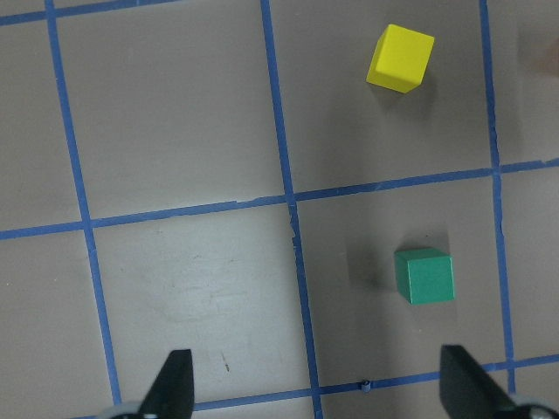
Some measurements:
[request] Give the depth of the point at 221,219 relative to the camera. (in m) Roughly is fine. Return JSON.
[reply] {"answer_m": 0.49}
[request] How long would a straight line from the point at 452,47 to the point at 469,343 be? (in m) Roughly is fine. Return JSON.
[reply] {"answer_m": 0.36}
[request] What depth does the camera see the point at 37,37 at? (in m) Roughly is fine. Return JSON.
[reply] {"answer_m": 0.46}
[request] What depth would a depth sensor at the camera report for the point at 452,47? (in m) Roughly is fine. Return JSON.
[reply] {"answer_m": 0.46}
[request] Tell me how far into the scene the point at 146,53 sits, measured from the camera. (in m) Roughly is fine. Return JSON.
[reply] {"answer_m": 0.47}
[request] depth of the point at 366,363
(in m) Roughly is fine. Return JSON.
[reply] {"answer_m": 0.52}
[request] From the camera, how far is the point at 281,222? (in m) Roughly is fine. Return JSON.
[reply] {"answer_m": 0.49}
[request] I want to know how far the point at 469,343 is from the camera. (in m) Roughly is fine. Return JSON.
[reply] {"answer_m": 0.51}
